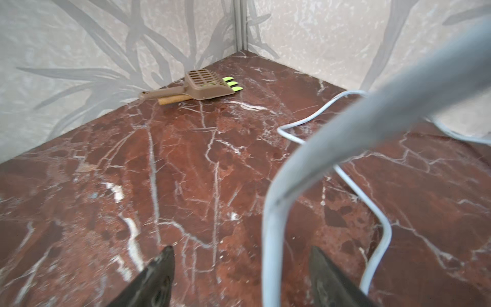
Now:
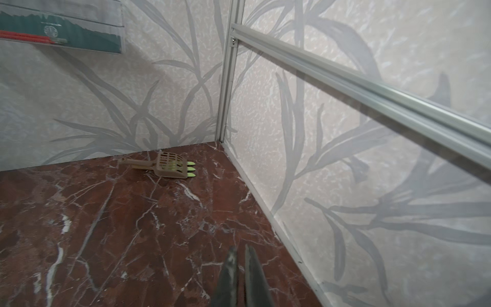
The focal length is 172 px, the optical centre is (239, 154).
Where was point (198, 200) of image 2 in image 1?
[266, 109]
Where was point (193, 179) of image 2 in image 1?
[244, 92]
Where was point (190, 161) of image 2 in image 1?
[225, 76]
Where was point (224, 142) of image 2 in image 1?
[251, 48]
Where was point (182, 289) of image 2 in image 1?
[323, 203]
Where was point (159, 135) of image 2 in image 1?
[170, 62]
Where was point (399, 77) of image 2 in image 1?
out of view
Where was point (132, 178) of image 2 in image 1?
[166, 117]
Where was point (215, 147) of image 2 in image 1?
[244, 56]
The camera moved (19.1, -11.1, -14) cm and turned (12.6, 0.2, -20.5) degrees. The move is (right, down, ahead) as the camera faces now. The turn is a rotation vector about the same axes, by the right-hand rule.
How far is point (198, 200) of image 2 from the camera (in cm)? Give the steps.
In image 1: (266, 109)
Lens distortion: small
Without the rotation = (266, 109) rotated by (-12.6, -0.2, 20.5) degrees = (272, 159)
Shift in x = 272 - 198 = 74 px
Pixels from centre = 272 - 239 = 33 px
Depth = (focal length * move right - pixels from centre * move ahead) / shift = (172 * 19.1 - 33 * (-14)) / 74 = (3285.2 - (-462)) / 74 = 3747.2 / 74 = 50.6 cm
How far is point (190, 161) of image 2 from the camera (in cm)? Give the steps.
In image 1: (225, 76)
Lens distortion: small, but non-square pixels can throw off triangulation
Estimated depth ≈ 62.7 cm
